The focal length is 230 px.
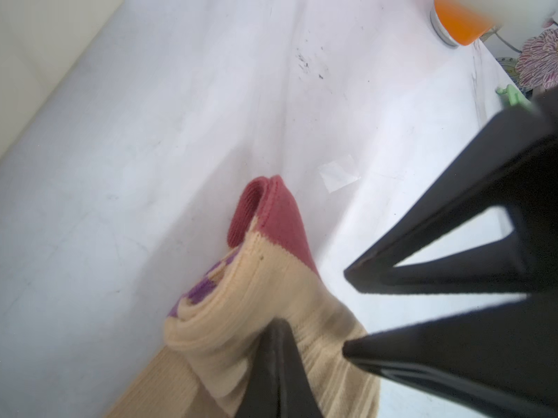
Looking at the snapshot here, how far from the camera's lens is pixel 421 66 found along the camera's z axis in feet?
0.76

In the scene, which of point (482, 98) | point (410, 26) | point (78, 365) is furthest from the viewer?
point (482, 98)

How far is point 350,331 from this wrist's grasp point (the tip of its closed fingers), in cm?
3.2

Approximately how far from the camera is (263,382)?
67 mm

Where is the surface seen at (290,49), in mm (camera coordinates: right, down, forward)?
(8, -107, 165)

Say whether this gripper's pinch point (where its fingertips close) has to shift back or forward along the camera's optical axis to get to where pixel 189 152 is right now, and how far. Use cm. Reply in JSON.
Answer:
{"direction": "forward", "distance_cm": 2.6}

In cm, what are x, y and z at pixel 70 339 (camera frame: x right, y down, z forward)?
(-7.9, 4.6, 8.9)

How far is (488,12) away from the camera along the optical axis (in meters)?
0.24

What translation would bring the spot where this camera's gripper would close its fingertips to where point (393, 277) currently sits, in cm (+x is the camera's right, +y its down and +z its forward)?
(4.9, -2.2, 0.4)

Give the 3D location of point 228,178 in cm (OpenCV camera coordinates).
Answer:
(-2.7, -1.5, 12.7)

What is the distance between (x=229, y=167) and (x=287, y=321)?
0.08 meters

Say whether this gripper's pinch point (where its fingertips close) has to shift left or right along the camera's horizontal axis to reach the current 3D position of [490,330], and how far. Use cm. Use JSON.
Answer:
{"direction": "right", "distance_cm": 4.4}

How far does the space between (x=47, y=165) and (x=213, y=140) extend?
7.1 centimetres

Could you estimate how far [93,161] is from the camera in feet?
0.34

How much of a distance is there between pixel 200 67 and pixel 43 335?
13.5cm

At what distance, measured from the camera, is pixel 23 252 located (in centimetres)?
8.8

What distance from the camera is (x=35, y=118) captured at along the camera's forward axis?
0.320ft

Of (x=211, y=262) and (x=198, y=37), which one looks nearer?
(x=211, y=262)

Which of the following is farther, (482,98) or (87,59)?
(482,98)

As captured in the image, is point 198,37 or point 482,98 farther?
point 482,98

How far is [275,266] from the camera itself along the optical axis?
84 mm

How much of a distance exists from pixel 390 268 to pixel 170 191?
0.339ft

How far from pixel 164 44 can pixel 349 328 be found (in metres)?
0.17

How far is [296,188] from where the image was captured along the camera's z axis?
143 millimetres

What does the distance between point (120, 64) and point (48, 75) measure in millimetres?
31

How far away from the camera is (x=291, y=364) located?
2.84 inches

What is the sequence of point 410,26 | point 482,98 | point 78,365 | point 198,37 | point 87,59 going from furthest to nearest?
point 482,98
point 410,26
point 198,37
point 87,59
point 78,365
